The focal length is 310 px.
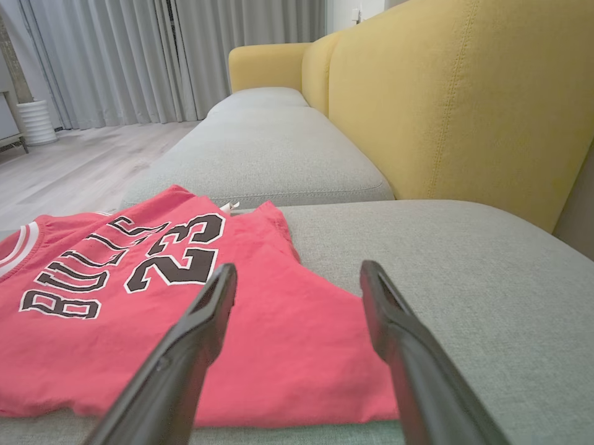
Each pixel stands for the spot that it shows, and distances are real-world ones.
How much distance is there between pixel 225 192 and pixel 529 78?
1.724ft

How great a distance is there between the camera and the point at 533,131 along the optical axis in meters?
0.51

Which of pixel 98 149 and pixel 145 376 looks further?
pixel 98 149

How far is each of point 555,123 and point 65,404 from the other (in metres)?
0.70

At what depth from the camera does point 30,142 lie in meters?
2.67

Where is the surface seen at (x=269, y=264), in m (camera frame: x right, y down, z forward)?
(-0.022, 0.034, 0.243)

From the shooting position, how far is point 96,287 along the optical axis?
0.811ft

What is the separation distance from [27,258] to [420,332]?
367 mm

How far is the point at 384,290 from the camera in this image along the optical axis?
9.5 centimetres

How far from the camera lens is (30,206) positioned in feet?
4.78

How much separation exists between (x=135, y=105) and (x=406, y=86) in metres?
3.53

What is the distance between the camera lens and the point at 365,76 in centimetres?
88.2

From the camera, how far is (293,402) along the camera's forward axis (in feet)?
0.51

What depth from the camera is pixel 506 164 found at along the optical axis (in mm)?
530

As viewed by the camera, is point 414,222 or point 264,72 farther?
point 264,72

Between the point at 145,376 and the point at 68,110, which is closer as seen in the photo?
the point at 145,376

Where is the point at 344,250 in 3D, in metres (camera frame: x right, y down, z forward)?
(0.048, 0.028, 0.306)

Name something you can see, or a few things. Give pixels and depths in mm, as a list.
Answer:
- yellow backrest [473,93]: 484 mm
